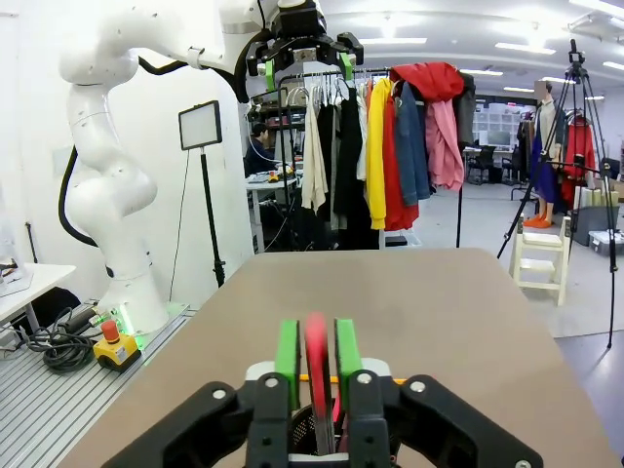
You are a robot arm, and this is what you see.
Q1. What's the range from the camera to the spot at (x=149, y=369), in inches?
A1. 18.2 in

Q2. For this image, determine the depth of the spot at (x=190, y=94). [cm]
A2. 162.0 cm

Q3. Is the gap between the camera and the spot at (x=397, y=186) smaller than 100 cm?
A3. No

